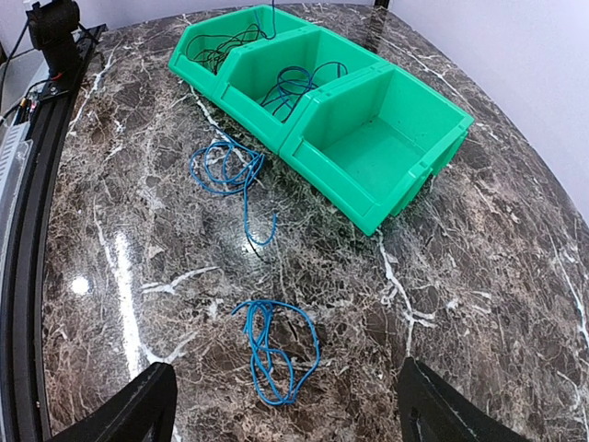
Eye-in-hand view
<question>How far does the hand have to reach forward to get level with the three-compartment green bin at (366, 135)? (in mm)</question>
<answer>314 mm in the pointing direction.</answer>
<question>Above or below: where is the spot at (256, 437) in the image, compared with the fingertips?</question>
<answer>In the image, the spot at (256, 437) is below the fingertips.</answer>
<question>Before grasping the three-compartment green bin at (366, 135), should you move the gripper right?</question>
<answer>Yes</answer>
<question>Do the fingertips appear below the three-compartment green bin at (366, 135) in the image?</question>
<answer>Yes.</answer>
